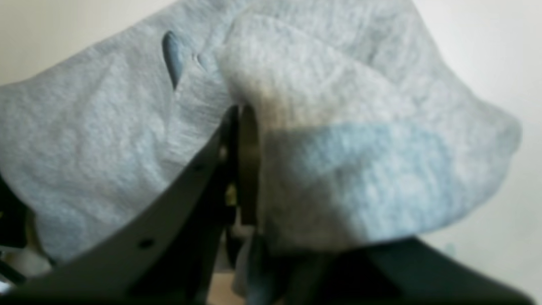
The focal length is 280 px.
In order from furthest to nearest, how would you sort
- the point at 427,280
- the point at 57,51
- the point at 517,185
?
the point at 57,51, the point at 517,185, the point at 427,280

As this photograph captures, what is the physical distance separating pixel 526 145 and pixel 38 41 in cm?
38.0

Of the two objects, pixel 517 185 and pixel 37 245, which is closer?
pixel 517 185

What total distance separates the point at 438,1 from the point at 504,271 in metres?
0.173

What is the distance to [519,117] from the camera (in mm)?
166

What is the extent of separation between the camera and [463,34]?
16.5 centimetres

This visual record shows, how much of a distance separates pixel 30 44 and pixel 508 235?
0.401m

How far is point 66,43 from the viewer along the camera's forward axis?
9.16 inches

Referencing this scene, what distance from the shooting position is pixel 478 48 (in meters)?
0.165

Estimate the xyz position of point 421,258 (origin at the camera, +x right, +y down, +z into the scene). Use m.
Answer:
(0.031, 0.022, 0.059)

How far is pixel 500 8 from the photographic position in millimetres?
159

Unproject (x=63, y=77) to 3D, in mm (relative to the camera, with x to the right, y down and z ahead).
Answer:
(-178, -64, 231)

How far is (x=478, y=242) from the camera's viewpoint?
181mm

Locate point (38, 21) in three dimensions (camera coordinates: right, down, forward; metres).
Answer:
(-0.206, -0.116, 0.236)

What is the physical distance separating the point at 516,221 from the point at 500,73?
0.296 feet

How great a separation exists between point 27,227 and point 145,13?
0.224 m

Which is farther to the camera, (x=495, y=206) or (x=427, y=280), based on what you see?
(x=495, y=206)

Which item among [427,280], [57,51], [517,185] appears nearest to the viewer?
[427,280]

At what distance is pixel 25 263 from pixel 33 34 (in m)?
0.216

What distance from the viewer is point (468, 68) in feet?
0.551

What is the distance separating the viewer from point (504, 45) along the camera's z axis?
0.162 metres

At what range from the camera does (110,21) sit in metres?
0.218
